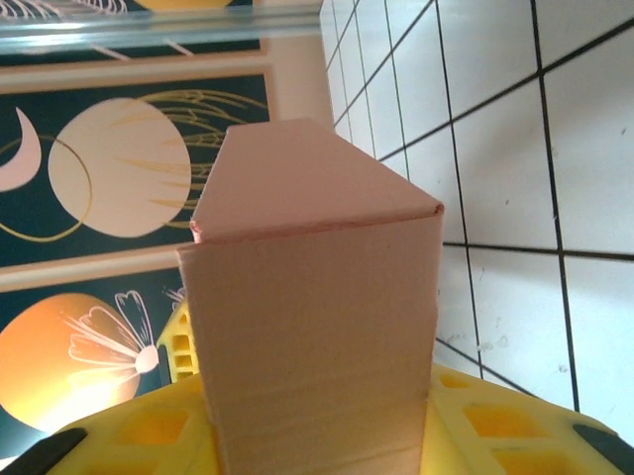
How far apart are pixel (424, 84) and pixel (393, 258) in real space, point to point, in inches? approx 13.0 inches
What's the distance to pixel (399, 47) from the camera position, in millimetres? About 385 millimetres from the camera.
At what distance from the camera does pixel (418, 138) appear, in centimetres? Its depth is about 37.5 centimetres.
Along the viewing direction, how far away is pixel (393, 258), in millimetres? 63 millimetres from the camera.
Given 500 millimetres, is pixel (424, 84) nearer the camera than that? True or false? True.
